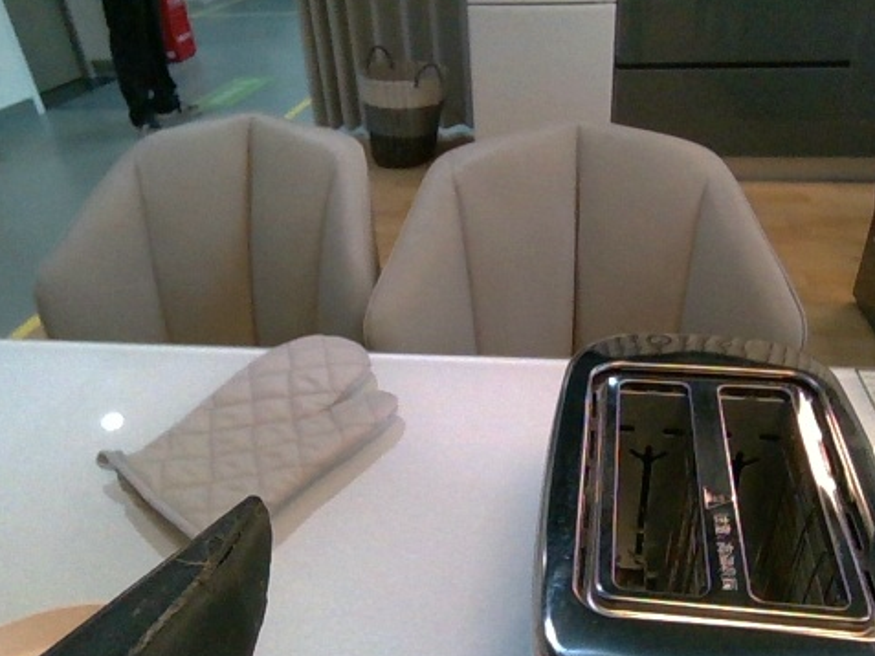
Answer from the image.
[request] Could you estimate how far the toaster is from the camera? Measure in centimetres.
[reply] roughly 25.6 cm
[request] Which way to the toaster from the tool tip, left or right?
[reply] right
